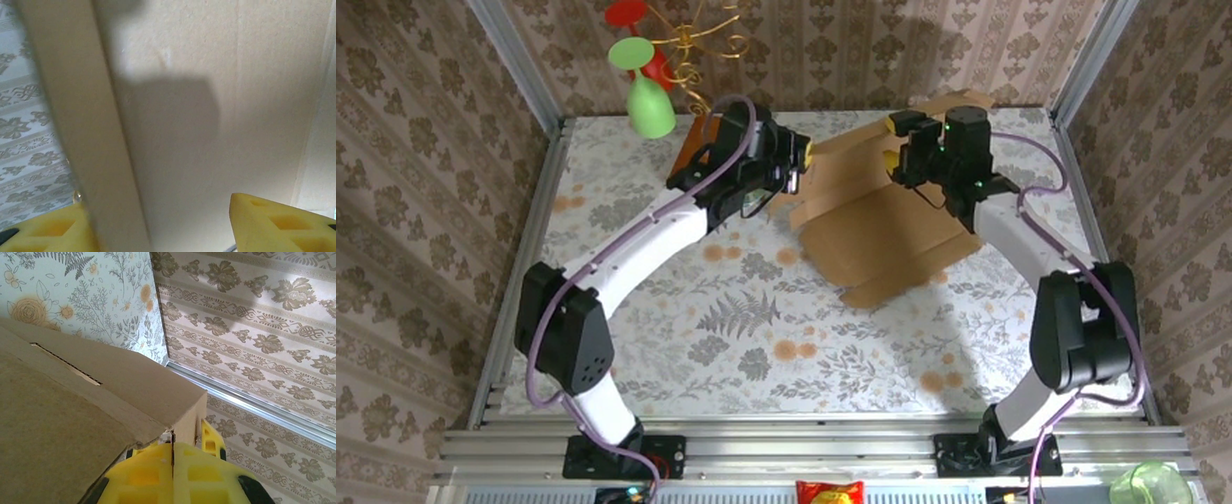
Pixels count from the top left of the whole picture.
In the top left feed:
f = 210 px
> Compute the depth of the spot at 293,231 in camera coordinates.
2.4 inches.
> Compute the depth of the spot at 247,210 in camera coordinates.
2.9 inches.
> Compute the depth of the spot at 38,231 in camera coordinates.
2.5 inches.
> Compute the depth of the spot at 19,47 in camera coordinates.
11.7 inches.
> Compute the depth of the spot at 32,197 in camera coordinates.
25.0 inches.
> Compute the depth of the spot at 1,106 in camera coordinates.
14.1 inches.
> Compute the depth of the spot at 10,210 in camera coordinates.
25.0 inches.
